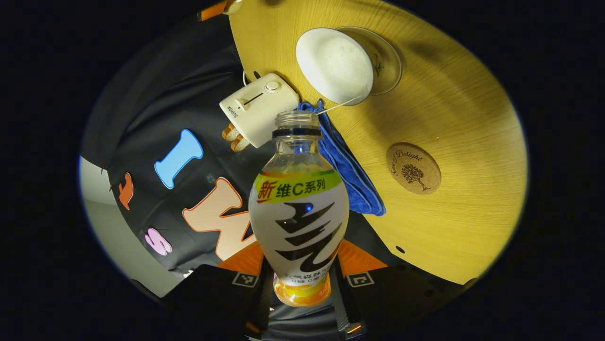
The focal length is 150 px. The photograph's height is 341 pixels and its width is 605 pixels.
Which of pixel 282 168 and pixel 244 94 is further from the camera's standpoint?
pixel 244 94

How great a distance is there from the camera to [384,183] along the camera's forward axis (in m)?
0.297

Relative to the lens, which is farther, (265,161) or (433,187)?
(265,161)

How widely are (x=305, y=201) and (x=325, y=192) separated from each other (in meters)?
0.013

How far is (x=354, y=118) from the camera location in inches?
9.17

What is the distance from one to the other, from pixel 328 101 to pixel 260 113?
0.567ft

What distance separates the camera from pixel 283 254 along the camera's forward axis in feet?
0.241

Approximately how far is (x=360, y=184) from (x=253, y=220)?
1.119 ft

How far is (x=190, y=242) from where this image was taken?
1.810 ft

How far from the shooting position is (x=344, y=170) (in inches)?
14.65

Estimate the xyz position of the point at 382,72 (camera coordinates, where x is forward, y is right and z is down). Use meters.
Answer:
(0.115, 0.087, -0.127)

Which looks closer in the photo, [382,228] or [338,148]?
[338,148]

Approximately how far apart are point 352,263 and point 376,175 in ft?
0.857

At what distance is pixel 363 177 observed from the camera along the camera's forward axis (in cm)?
34.6

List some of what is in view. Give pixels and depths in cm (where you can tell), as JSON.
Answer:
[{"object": "white teacup", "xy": [334, 66]}, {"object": "capless water bottle", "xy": [298, 208]}, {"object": "round cork coaster", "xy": [413, 169], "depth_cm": 19.1}]

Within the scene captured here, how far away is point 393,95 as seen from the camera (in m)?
0.132

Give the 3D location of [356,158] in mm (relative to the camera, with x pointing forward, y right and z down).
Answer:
(327, 117, -39)

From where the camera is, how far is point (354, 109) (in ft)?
0.703
